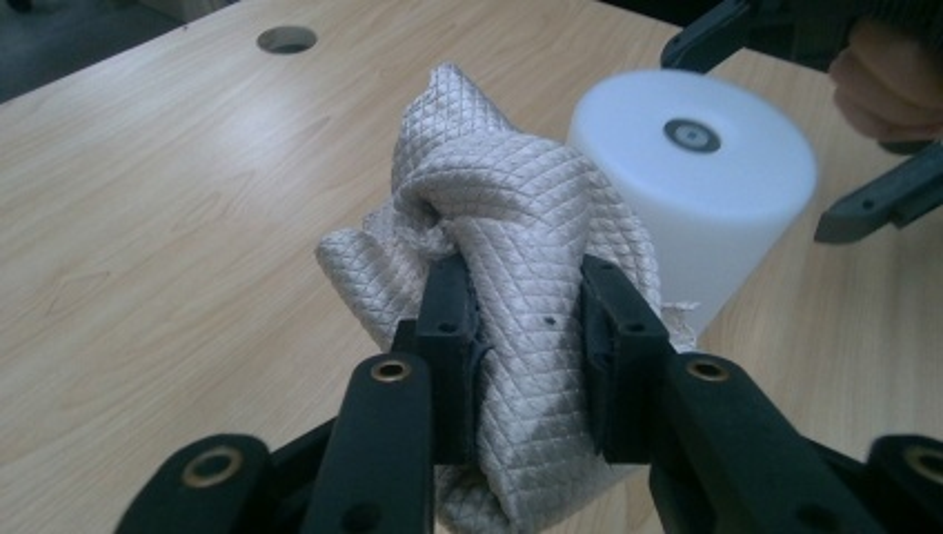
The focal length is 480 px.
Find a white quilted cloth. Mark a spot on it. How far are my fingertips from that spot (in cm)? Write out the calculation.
Where the fingertips would meet: at (513, 299), depth: about 11.4 cm
White quilted cloth: at (501, 199), depth: about 9.3 cm
Ahead = object depth - fingertip depth = 9.3 - 11.4 = -2.1 cm
Right of the fingertips: about -0.4 cm
Down from the fingertips: about -2.1 cm
Straight-line distance = sqrt(ahead^2 + right^2 + down^2) = sqrt((-2.1)^2 + (-0.4)^2 + (-2.1)^2) = 3.0 cm
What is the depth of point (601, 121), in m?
0.16
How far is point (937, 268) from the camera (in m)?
0.30
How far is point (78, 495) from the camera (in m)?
0.19
